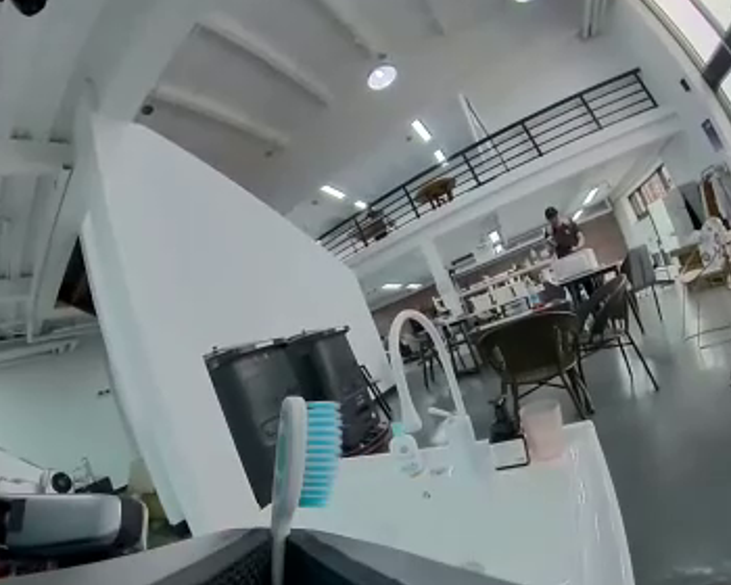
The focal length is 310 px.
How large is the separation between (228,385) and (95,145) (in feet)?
4.505

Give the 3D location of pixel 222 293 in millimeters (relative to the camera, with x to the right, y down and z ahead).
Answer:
(-1068, -26, 2264)

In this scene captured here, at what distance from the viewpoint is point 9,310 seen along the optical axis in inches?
85.33

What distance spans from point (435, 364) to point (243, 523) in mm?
3918

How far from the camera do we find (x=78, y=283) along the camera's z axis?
7.892ft

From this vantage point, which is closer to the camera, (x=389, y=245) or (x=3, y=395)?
(x=3, y=395)

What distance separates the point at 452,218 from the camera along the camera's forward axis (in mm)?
5883

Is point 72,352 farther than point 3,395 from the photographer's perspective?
Yes

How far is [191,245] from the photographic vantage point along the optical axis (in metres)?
2.235

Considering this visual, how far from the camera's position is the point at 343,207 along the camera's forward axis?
716.2 cm

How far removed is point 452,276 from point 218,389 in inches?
205.48

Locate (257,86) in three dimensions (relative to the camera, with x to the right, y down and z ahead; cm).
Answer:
(-164.2, -368.8, 514.7)

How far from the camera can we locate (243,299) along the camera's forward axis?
2441mm

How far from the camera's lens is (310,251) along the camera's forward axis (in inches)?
159.79

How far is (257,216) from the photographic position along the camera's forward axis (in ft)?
11.007

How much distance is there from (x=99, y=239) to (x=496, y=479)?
1686 millimetres

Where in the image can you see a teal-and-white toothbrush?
(289, 469)

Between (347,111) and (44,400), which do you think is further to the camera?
(347,111)
